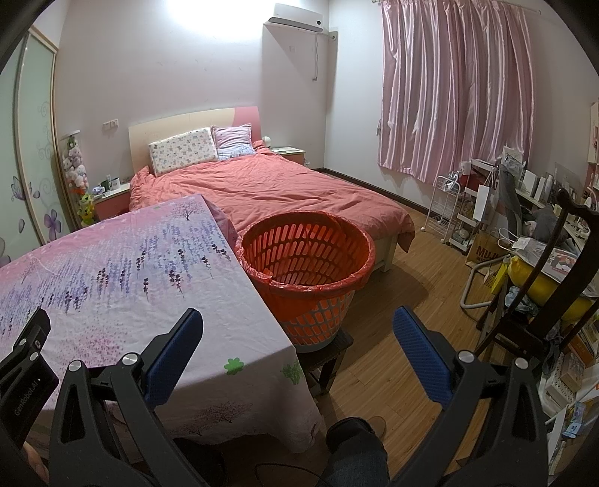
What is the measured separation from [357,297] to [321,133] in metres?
2.586

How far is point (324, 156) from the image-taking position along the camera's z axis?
327.1cm

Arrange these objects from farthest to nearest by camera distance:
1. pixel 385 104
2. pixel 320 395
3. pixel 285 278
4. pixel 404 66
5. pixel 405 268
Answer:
pixel 385 104 > pixel 404 66 > pixel 405 268 > pixel 320 395 > pixel 285 278

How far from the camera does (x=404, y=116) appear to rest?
6.617ft

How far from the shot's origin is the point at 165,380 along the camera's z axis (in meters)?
0.064

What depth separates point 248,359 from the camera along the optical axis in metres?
0.227

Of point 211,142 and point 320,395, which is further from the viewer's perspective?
point 211,142

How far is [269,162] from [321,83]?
5.599 feet

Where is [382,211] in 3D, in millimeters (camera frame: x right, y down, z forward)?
(438, -171, 1163)

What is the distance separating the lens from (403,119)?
80.84 inches

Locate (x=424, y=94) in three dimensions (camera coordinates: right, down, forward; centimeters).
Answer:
(124.6, -149.1, 170.3)

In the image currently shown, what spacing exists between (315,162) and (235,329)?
10.695 ft

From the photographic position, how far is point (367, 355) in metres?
0.945

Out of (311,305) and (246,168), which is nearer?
(311,305)

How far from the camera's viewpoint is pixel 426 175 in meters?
2.018

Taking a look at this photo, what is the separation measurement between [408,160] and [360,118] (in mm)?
855

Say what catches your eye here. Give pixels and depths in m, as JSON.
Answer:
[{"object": "low stool", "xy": [330, 348], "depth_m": 0.528}, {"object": "table", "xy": [112, 277], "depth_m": 0.317}]

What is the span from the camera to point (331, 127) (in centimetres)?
297.1
